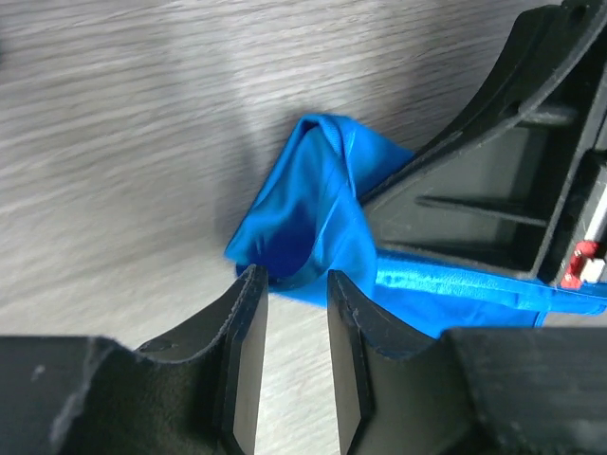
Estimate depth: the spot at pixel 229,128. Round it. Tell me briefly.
About 6in from the camera.
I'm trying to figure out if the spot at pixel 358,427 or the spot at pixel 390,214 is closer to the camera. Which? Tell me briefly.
That would be the spot at pixel 358,427.
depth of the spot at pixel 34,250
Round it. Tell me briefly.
Roughly 5in from the viewpoint.
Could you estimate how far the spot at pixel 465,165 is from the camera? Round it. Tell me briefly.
It's roughly 6in from the lens.
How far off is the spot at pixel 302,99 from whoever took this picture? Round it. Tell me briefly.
Maybe 6in.
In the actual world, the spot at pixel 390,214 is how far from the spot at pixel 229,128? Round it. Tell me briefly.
I'd say 3in.
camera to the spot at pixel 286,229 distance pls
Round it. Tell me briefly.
Looks like 6in.
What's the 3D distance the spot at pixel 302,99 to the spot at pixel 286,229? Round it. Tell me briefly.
roughly 2in
